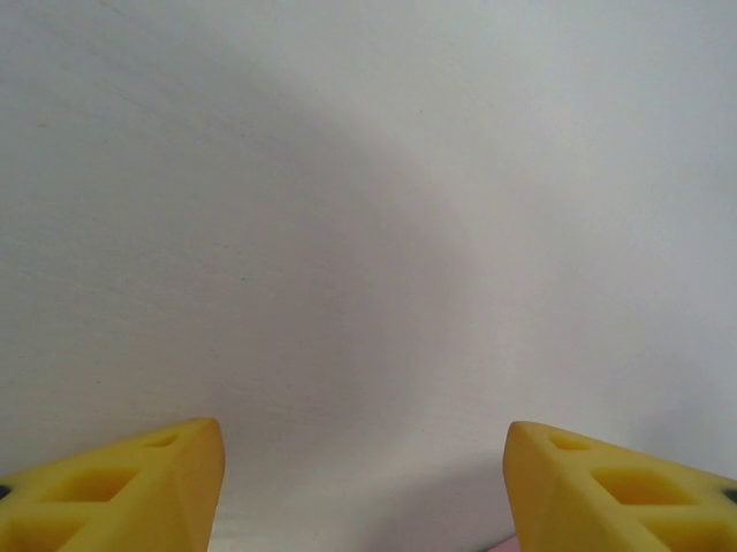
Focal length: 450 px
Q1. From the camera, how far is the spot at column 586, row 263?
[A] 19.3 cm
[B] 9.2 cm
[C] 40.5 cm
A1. A

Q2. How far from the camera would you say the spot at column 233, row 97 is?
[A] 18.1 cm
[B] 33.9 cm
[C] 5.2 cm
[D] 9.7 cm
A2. D

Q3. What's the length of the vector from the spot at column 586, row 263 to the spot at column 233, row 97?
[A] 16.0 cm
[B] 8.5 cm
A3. A

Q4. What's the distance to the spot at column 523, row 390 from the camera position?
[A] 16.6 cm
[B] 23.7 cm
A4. A

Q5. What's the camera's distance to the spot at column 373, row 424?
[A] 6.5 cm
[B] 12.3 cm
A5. B

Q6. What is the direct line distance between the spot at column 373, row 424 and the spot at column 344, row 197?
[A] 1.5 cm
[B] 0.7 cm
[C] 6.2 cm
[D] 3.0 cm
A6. C

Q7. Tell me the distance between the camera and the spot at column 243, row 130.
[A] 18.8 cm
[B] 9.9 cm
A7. B

